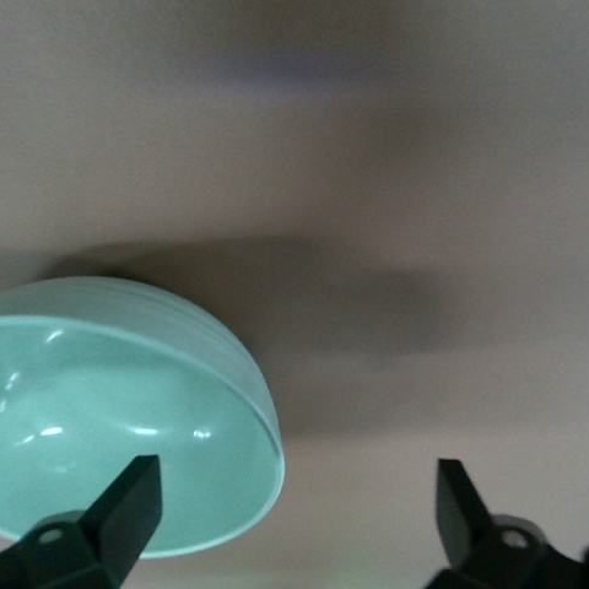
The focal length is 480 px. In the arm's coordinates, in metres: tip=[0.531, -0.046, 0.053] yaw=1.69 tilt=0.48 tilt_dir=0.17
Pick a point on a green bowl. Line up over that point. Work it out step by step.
Green bowl: pixel (70, 377)
Going straight down, the gripper lands at: (304, 346)
Offset right in the image ≈ -0.106 m
Offset up in the image ≈ -0.006 m
Image right, in the arm's axes = (cos(yaw), sin(yaw)) = (cos(1.69), sin(1.69)) = (-0.119, 0.993)
Image up, in the arm's axes = (-sin(yaw), cos(yaw)) = (-0.993, -0.119)
Move = offset right × image right + offset up × image up = -0.106 × (-0.119, 0.993) + (-0.006) × (-0.993, -0.119) = (0.019, -0.105) m
Target = tip + move = (0.531, -0.046) + (0.019, -0.105) = (0.550, -0.151) m
Length of the move = √(0.019² + (-0.105)²) = 0.107 m
Lined up to begin with (within 0.02 m)? 0.107 ≥ 0.02, so no
